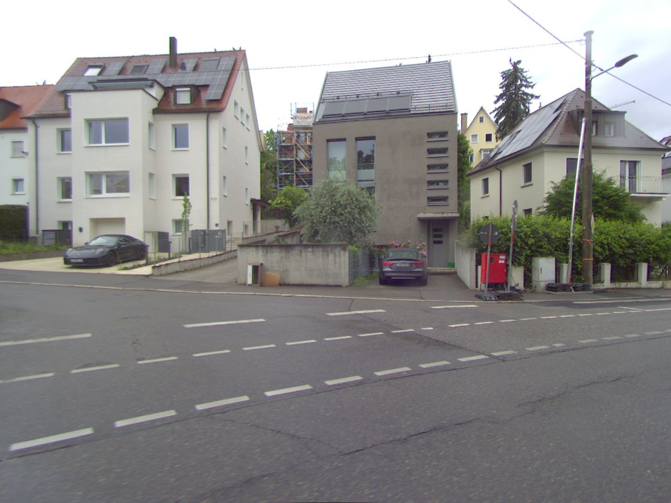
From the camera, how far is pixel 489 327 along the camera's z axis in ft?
24.7

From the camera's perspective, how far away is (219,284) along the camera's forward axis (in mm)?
13371

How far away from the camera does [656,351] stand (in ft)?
20.0

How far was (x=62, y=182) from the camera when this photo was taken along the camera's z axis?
2735 centimetres

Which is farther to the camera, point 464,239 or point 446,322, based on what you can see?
point 464,239

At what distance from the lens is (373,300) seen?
10.5 metres

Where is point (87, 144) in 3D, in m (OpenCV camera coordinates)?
(-14.88, -6.19, 24.83)

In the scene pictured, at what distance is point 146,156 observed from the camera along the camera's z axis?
25318 mm

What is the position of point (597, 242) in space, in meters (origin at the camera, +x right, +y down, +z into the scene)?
(10.66, -0.33, 16.80)

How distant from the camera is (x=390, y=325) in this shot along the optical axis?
766 centimetres

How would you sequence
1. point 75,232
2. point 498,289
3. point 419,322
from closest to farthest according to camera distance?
point 419,322, point 498,289, point 75,232

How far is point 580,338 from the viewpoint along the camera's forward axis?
6.88 m

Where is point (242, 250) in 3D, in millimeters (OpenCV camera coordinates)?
(-3499, -35, 15533)

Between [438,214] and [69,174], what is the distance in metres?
21.8

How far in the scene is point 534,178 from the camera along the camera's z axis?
89.9 ft

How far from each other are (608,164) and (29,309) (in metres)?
31.6

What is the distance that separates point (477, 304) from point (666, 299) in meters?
6.75

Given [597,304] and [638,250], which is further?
[638,250]

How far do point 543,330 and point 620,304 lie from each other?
5.68m

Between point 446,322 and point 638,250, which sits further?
point 638,250

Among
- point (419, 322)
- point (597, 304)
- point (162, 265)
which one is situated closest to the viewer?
point (419, 322)

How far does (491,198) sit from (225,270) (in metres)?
23.1

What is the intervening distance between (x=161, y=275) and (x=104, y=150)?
44.5 ft
